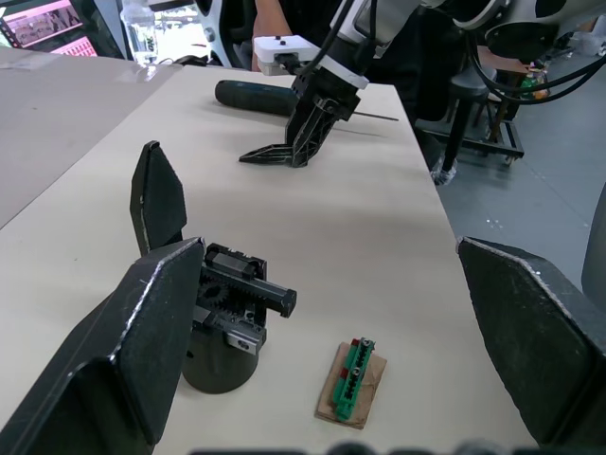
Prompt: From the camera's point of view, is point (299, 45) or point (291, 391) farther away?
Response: I think point (299, 45).

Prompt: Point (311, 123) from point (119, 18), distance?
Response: roughly 0.910 m

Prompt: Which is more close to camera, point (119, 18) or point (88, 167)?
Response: Point (88, 167) is closest.

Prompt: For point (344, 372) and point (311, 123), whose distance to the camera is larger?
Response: Point (311, 123) is the more distant one.

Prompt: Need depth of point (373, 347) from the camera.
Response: I'd estimate 0.229 m.

